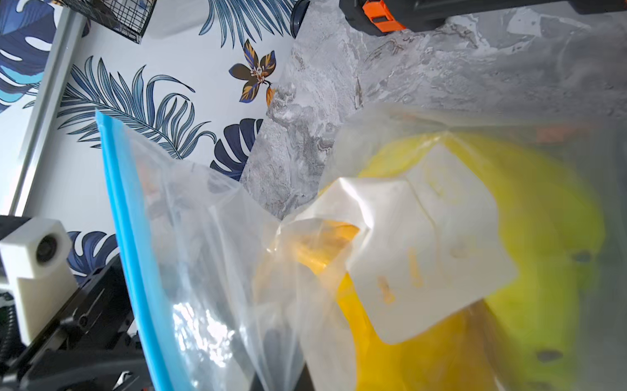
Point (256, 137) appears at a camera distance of 70.7 cm.
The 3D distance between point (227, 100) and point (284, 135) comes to 20.8 cm.
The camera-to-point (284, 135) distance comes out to 54.0 cm.
